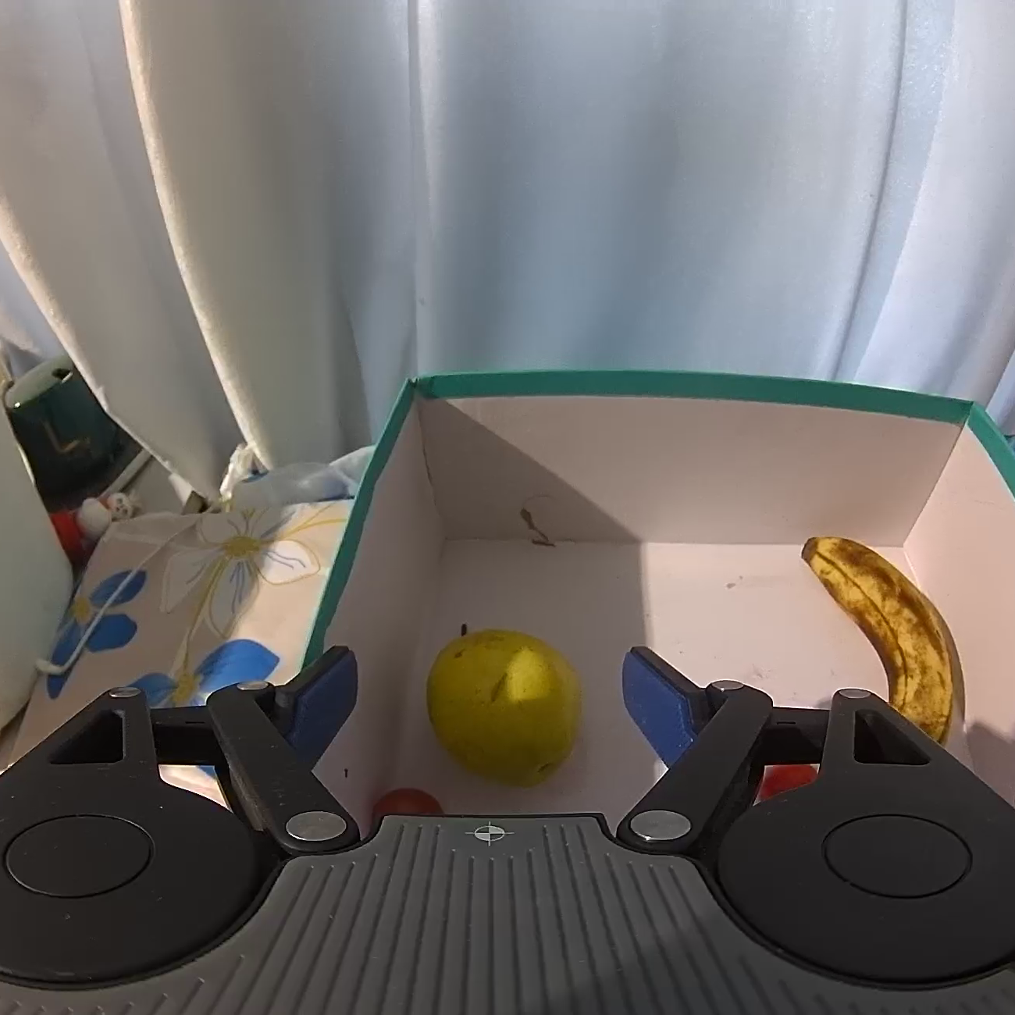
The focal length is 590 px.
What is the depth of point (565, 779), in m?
0.226
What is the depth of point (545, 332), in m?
0.374
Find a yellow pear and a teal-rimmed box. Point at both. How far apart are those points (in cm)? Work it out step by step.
Yellow pear: at (500, 692), depth: about 19.9 cm
Teal-rimmed box: at (600, 516), depth: about 30.0 cm
Offset across the image: about 8.2 cm
Depth offset = 30.0 - 19.9 = 10.1 cm
Distance = sqrt(offset across the image^2 + depth offset^2) = sqrt(8.2^2 + 10.1^2) = 13.0 cm
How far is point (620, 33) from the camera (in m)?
0.226
